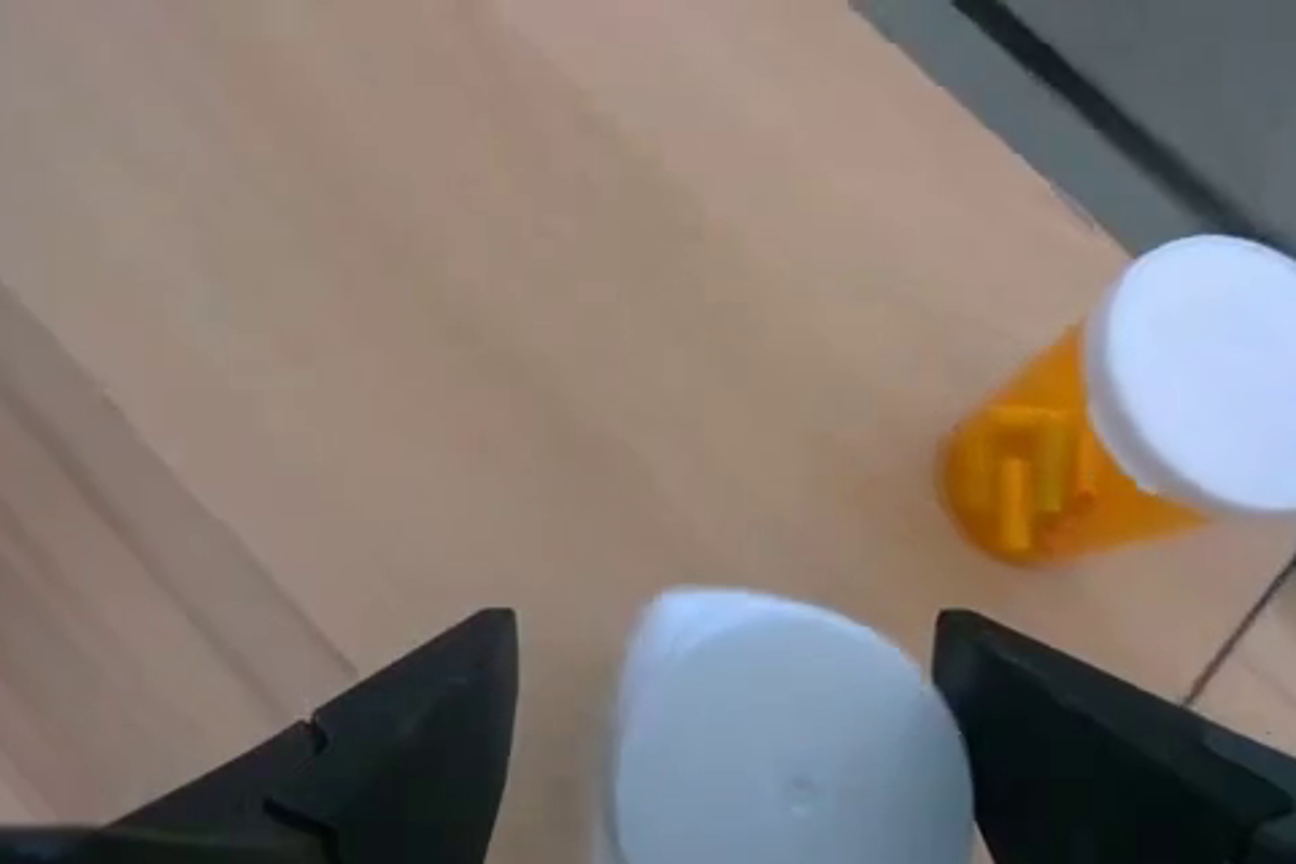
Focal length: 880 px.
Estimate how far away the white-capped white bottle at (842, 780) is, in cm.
9.2
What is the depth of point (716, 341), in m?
0.188
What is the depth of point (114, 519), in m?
0.210
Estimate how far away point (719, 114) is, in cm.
20.1
